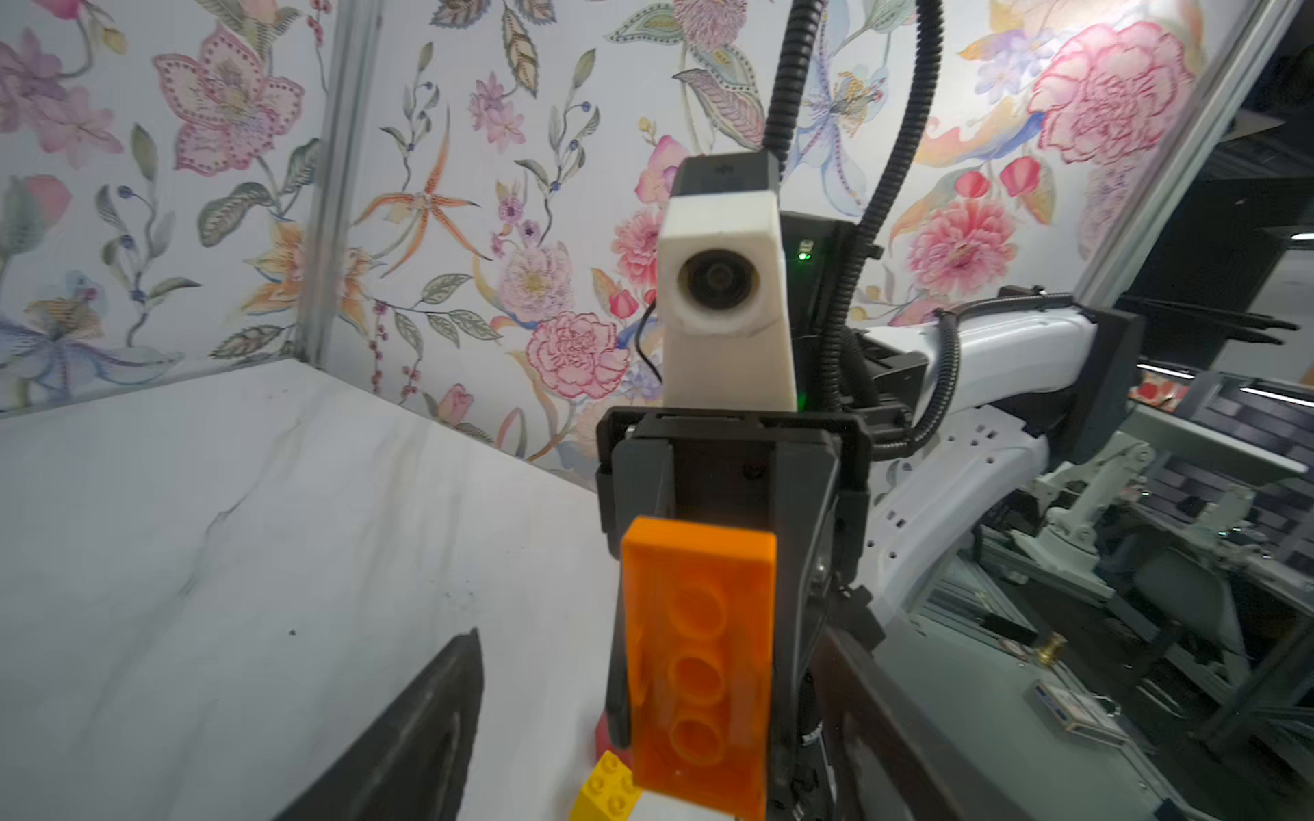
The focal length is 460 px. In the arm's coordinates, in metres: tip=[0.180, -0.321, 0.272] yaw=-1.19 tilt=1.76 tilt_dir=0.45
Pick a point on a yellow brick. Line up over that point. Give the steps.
Yellow brick: pixel (609, 793)
Where the gripper would land: (651, 660)
Gap right in the image: about 0.052 m, after correcting for the viewing angle (in raw pixels, the point is left of the landing spot)
Gap up in the image: about 0.135 m, after correcting for the viewing angle (in raw pixels, the point is below the landing spot)
Image right, in the arm's axes = (cos(yaw), sin(yaw)) = (cos(-1.19), sin(-1.19)) = (0.372, -0.928)
Image up, in the arm's axes = (-sin(yaw), cos(yaw)) = (0.928, 0.372)
Move = gap right * image right + gap up * image up = 0.052 * (0.372, -0.928) + 0.135 * (0.928, 0.372) = (0.145, 0.002) m
New position = tip + move = (0.180, -0.321) + (0.145, 0.002) = (0.325, -0.319) m
Length of the move = sqrt(0.145^2 + 0.002^2) = 0.145 m
Lined up to begin with (within 0.02 m)? 0.145 >= 0.02, so no
